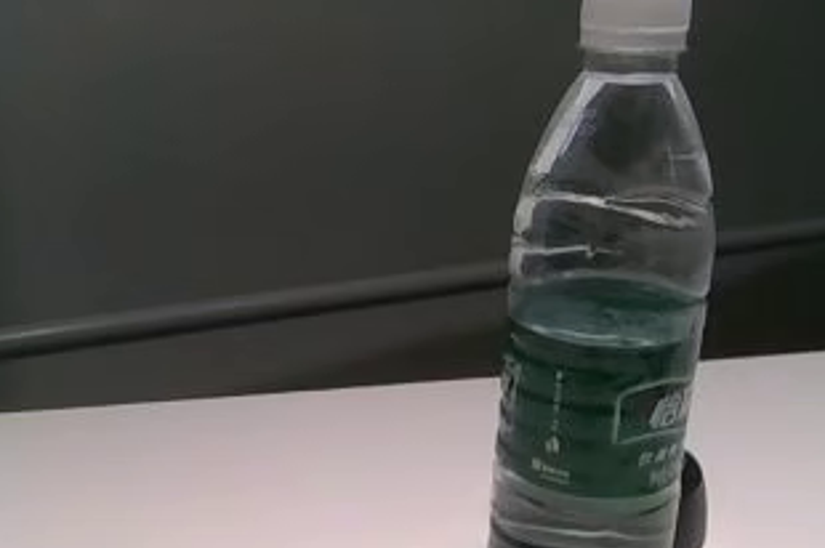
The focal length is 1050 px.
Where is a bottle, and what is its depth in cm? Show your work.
Pixel: (610, 262)
Endpoints: (509, 303), (701, 330)
Apparent size = √((701 - 509)² + (330 - 303)²) = 194 px
True size ≈ 5.9 cm
Distance from the camera = focal length × true size / apparent size = 1050 × 5.9 / 194 = 31.9 cm
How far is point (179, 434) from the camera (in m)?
0.532
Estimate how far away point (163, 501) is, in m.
0.468
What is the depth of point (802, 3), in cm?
112.0
